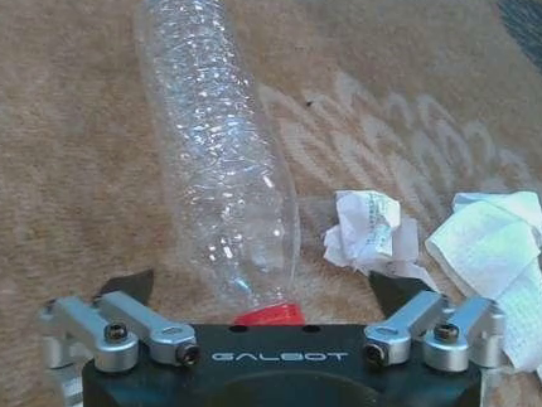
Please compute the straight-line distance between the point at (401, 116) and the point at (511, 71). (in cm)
Approximately 27.8 cm.
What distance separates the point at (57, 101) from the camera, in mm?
Approximately 270 mm.
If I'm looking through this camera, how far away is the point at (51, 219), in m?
Approximately 0.230 m.
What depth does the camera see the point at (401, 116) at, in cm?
Approximately 43.5 cm.
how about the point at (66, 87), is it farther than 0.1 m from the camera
Yep.
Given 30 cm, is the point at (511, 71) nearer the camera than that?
Nope.
